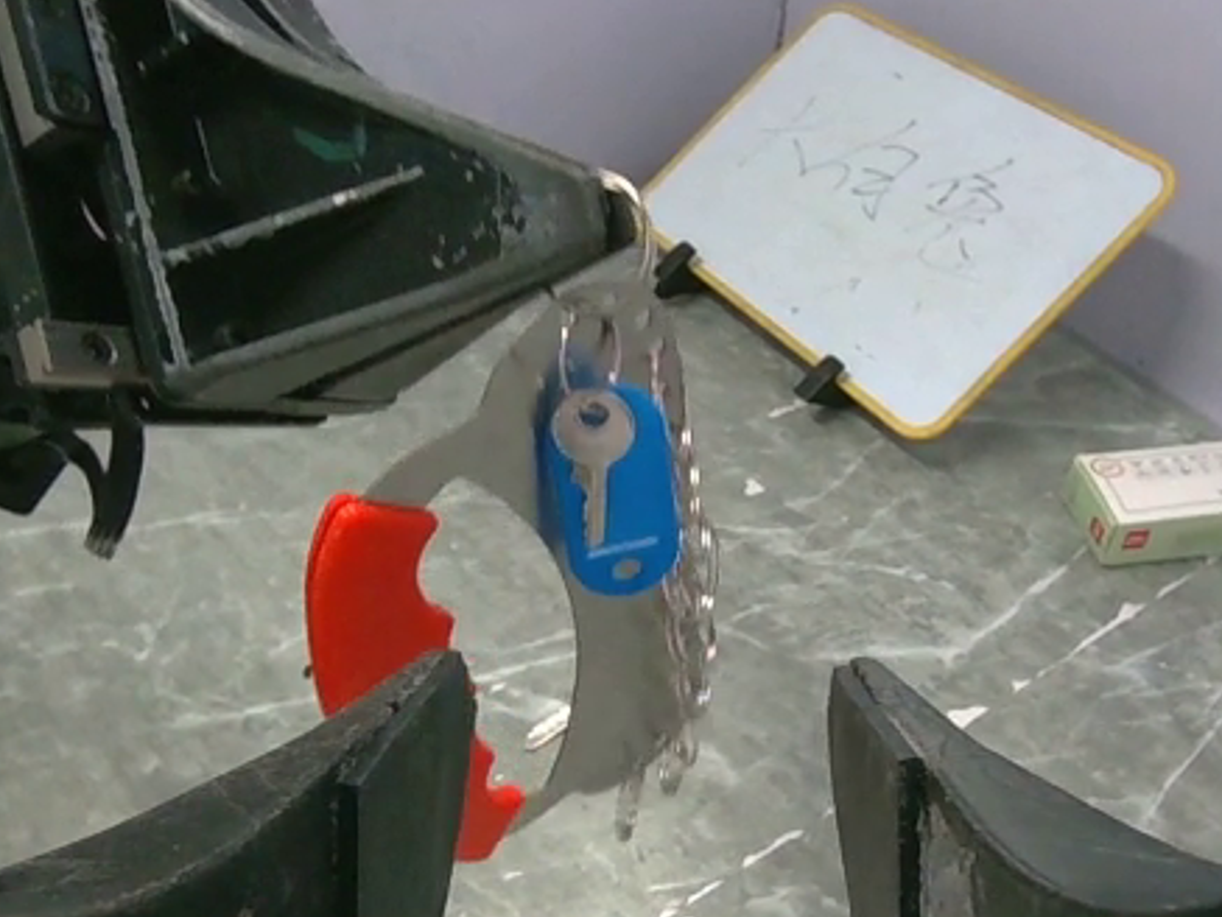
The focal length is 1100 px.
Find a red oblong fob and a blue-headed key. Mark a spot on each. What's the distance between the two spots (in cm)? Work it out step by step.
Red oblong fob: at (370, 619), depth: about 19.3 cm
Blue-headed key: at (605, 445), depth: about 19.2 cm
Difference across the image: about 5.1 cm
Depth difference = 19.3 - 19.2 = 0.1 cm
Straight-line distance = sqrt(difference across the image^2 + depth difference^2) = sqrt(5.1^2 + 0.1^2) = 5.1 cm
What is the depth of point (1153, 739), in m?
0.51
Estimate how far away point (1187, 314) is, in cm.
69.0
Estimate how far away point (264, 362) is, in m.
0.19
